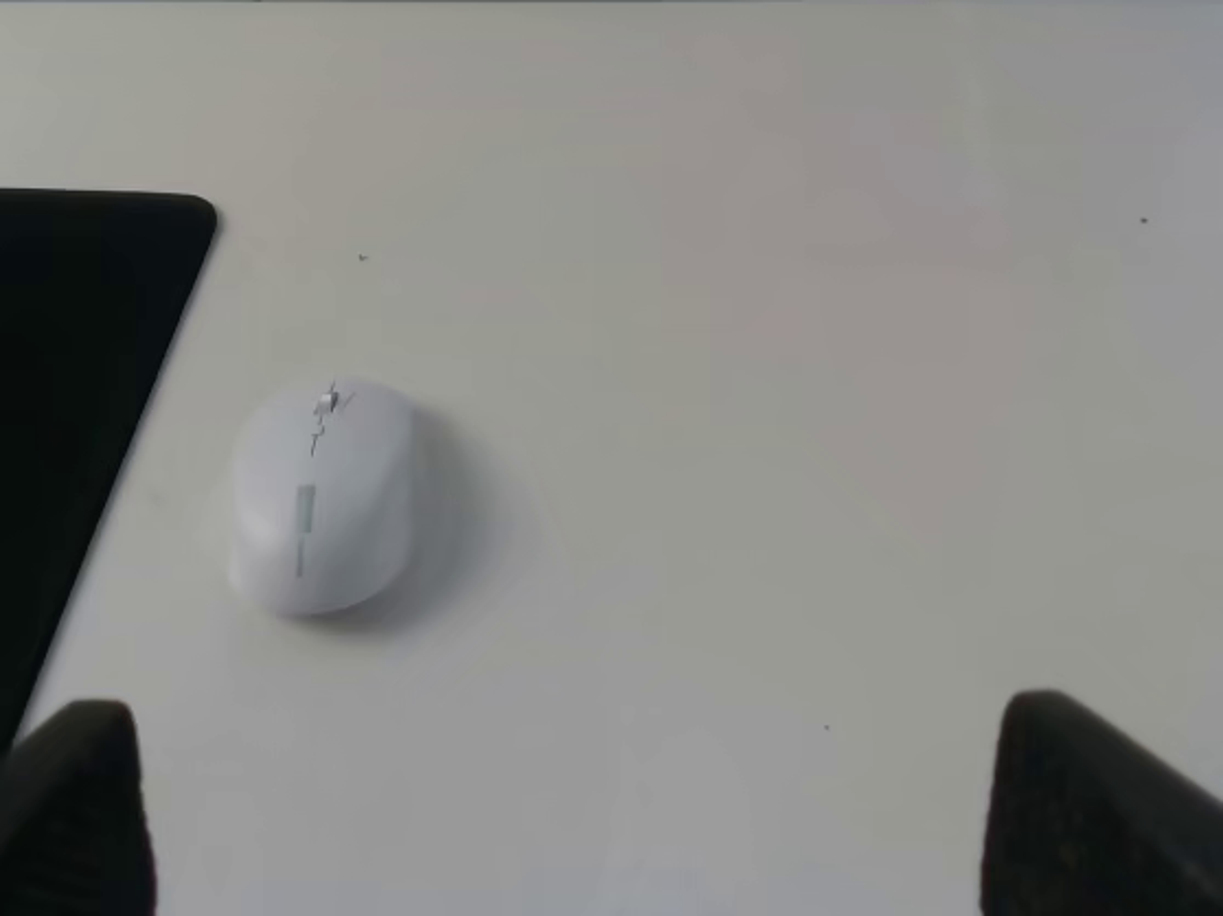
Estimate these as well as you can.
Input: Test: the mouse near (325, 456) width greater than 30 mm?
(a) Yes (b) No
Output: a
